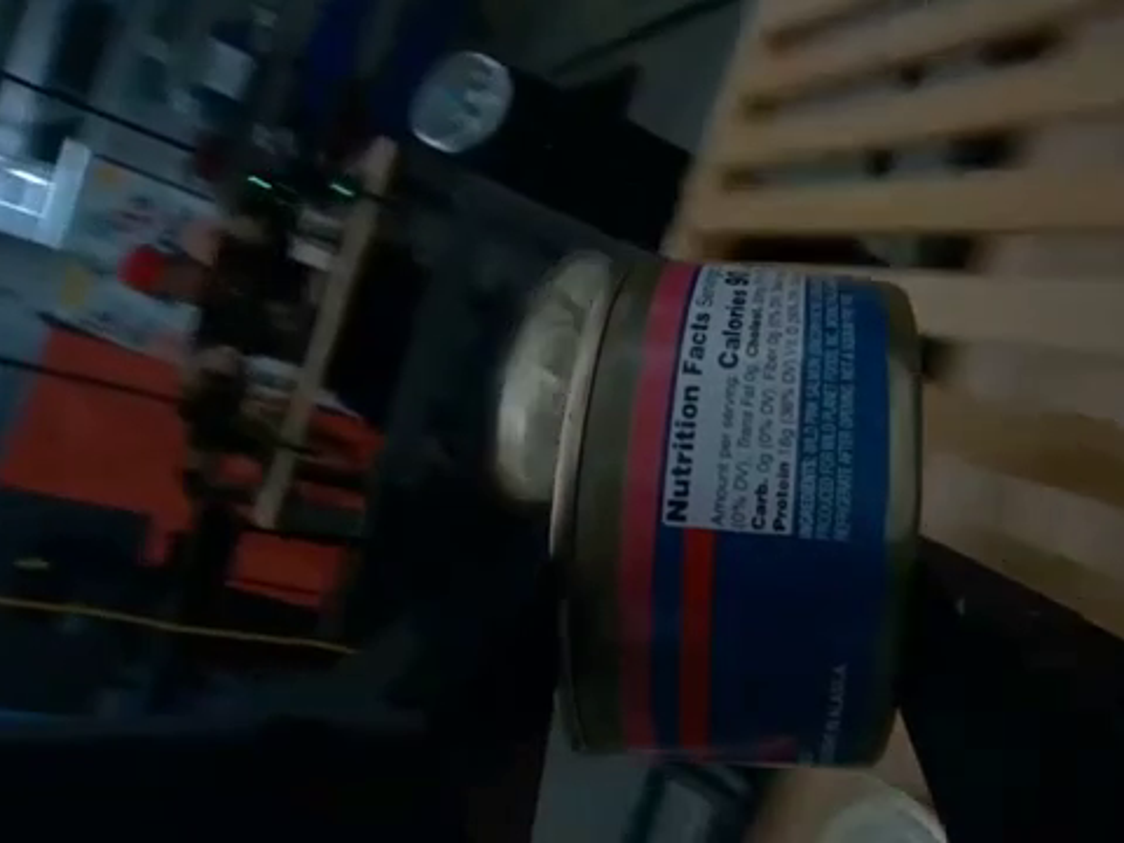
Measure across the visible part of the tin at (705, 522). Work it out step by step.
Physical size: about 6.5 cm
Edge pixels: (690, 757), (722, 266)
Size in the image = sqrt((722 - 690)^2 + (757 - 266)^2) = 492 px
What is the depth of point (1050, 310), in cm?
17.5
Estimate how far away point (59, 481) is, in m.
2.61
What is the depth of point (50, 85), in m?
2.73
